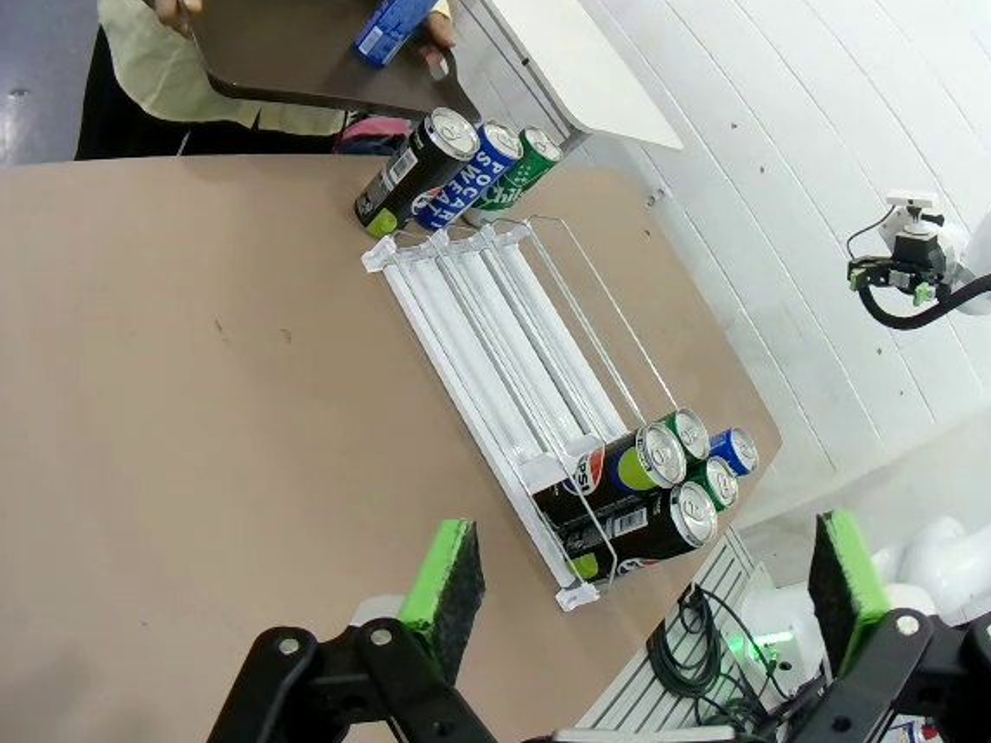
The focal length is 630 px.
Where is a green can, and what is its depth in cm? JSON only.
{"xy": [541, 158], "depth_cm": 64.9}
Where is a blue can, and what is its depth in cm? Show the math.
Location: (503, 146)
Opposite edges: (420, 222), (512, 131)
Size in pixels = sqrt((512 - 420)^2 + (222 - 131)^2) = 129 px
Physical size: about 13.3 cm
Depth = focal length * physical size / size in pixels = 630 * 13.3 / 129 = 65.0 cm
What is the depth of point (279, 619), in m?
0.358
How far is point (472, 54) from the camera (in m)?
2.452
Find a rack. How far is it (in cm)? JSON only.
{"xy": [529, 395], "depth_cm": 63.3}
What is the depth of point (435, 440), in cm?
53.1
